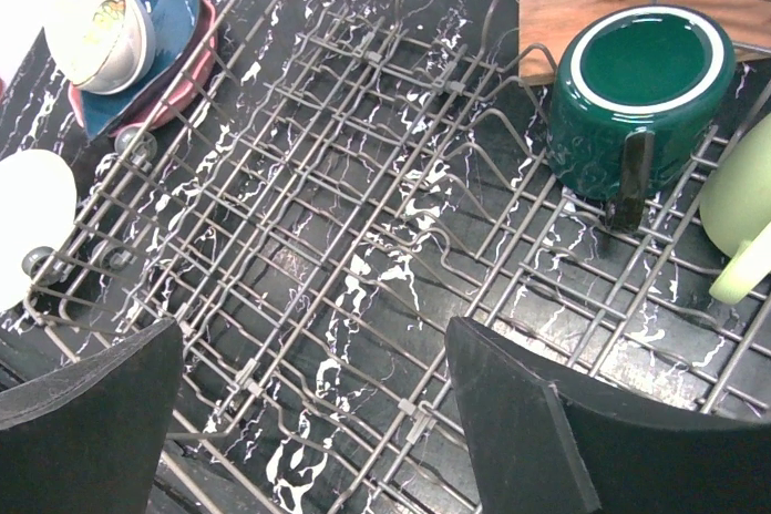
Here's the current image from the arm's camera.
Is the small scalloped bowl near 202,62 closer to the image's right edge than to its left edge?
No.
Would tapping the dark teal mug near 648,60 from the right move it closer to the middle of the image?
Yes.
